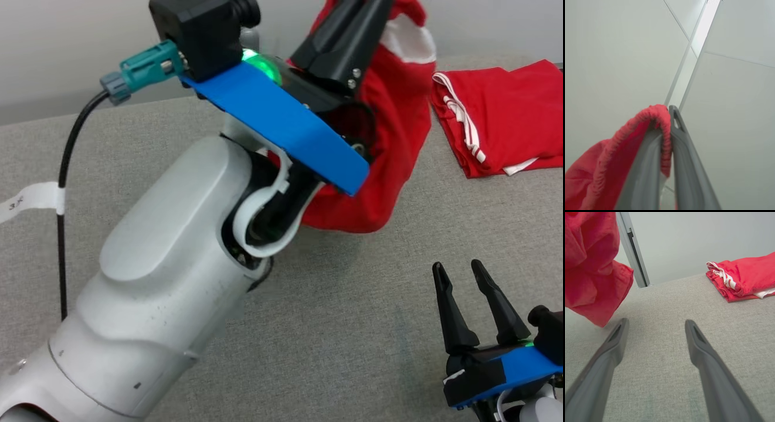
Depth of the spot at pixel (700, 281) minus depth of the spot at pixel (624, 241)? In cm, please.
Around -22.3 cm.
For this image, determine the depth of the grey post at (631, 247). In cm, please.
Around 60.5 cm.
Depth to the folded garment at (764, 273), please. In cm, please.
Around 26.8 cm.
